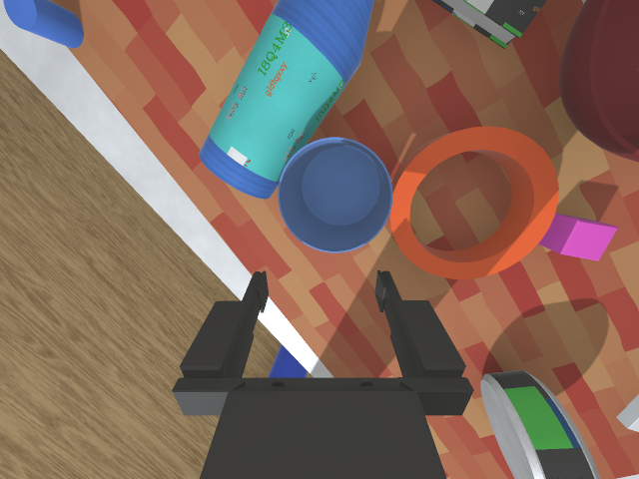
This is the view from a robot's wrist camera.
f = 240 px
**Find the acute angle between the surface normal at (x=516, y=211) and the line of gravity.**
90 degrees.

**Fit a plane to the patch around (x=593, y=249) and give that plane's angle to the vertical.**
90 degrees.

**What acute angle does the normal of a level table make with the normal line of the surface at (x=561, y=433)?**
56 degrees.

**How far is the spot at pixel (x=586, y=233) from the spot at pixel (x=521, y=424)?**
5 in.

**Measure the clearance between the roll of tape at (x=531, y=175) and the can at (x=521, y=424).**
4 in.

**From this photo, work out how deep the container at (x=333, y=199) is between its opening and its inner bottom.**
2 in.

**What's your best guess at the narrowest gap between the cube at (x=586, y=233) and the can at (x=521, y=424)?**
4 in.

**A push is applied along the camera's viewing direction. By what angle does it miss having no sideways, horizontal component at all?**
20 degrees.

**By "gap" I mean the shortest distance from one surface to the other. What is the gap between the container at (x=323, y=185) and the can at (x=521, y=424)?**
6 in.

